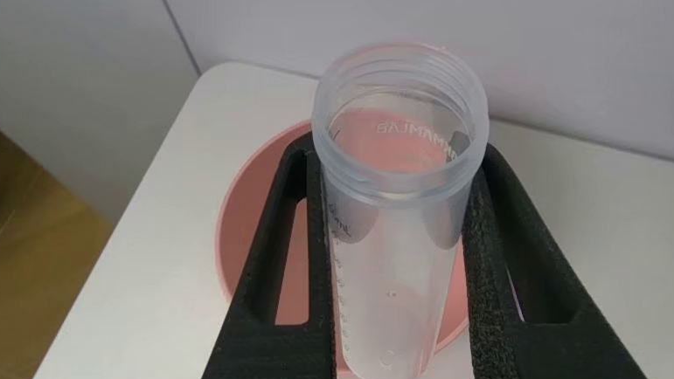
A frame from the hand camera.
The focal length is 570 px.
the surface at column 6, row 174 behind the surface at column 607, row 20 (depth): 1128 mm
